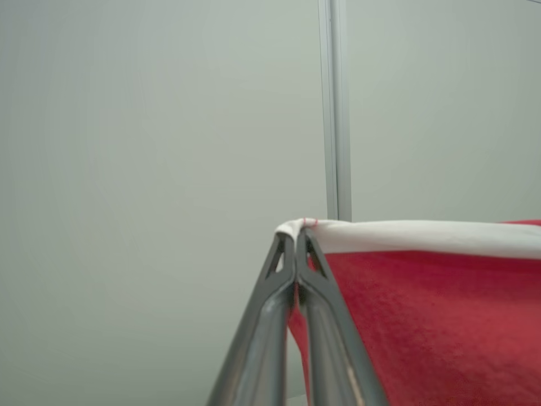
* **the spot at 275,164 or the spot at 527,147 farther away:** the spot at 527,147
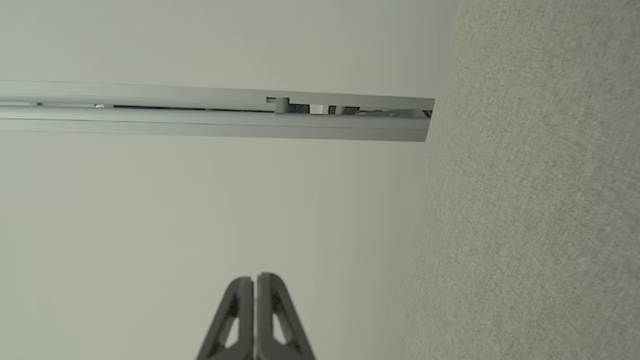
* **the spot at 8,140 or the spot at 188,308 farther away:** the spot at 188,308
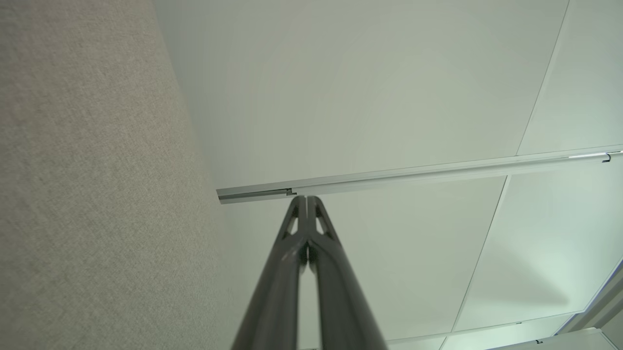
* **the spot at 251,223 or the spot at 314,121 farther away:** the spot at 251,223
